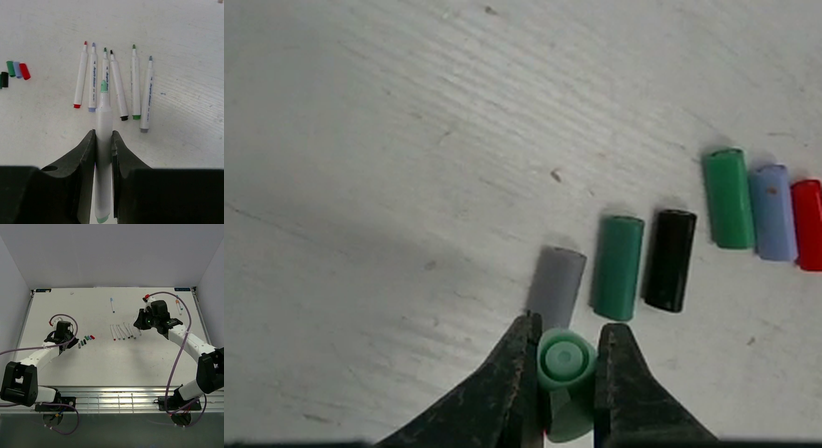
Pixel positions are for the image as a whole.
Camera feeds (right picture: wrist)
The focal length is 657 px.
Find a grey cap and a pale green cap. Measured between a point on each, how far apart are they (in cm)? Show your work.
Grey cap: at (557, 287), depth ~ 19.6 cm
Pale green cap: at (566, 393), depth ~ 11.6 cm
Difference across the image ~ 1.7 cm
Depth difference = 19.6 - 11.6 = 8.0 cm
Total distance = sqrt(difference across the image**2 + depth difference**2) = sqrt(1.7**2 + 8.0**2) = 8.2 cm
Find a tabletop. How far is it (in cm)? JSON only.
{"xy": [331, 57], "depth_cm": 15.8}
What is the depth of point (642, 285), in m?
0.207
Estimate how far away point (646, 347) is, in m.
0.215
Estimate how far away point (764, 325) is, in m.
0.231
